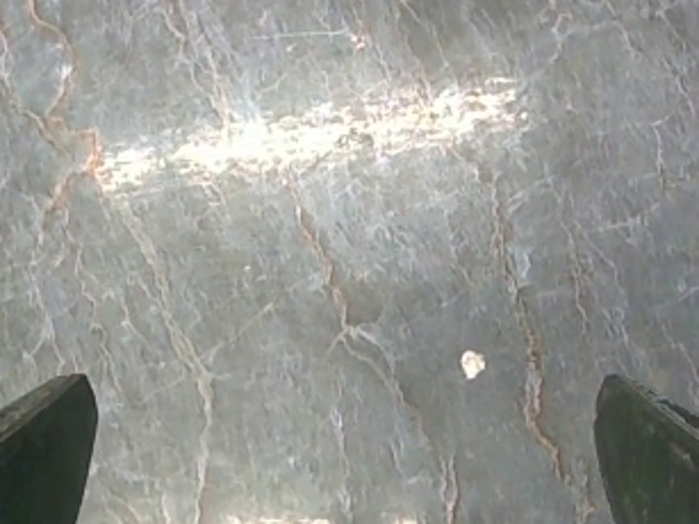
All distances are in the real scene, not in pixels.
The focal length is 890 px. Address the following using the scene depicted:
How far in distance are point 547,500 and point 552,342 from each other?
1.62 inches

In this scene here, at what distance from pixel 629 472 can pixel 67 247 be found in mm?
191

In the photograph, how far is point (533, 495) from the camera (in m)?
0.233

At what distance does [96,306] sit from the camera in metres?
0.266

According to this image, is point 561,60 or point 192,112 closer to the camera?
point 561,60

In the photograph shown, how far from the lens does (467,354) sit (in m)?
0.241

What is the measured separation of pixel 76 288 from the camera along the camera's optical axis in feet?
0.879

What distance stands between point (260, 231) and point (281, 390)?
1.81 inches

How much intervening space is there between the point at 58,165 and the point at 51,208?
14 millimetres

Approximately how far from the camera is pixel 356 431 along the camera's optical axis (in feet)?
0.802

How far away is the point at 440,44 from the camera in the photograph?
25.3 centimetres

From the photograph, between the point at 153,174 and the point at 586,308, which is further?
the point at 153,174

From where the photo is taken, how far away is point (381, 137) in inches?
9.99

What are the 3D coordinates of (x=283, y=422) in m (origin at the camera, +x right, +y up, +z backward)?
(-0.019, -0.045, -0.249)

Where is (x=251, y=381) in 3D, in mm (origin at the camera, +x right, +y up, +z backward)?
(-28, -34, -253)

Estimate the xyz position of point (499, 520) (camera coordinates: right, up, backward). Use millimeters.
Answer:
(40, -68, -234)

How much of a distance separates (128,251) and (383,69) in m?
0.092

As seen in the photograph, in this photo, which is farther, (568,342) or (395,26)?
(395,26)

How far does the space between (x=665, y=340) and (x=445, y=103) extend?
0.088 metres

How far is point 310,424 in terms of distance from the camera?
24.8 centimetres

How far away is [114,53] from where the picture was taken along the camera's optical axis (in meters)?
0.275
